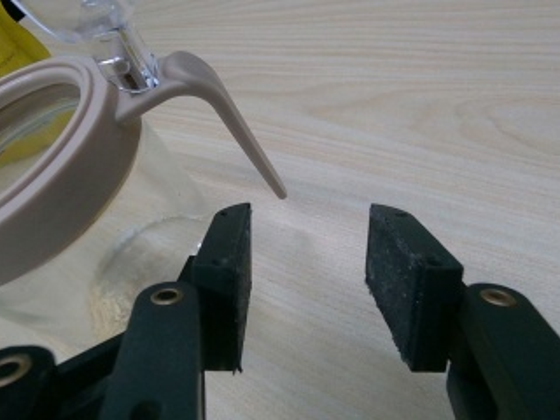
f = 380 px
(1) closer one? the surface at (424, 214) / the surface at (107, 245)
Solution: Pretty sure it's the surface at (424, 214).
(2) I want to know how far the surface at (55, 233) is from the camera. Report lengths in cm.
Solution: The camera is 9.2 cm from the surface at (55, 233).
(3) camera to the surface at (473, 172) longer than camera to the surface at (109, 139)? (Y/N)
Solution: Y
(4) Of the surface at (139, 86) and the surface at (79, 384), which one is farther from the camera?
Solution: That's the surface at (139, 86).
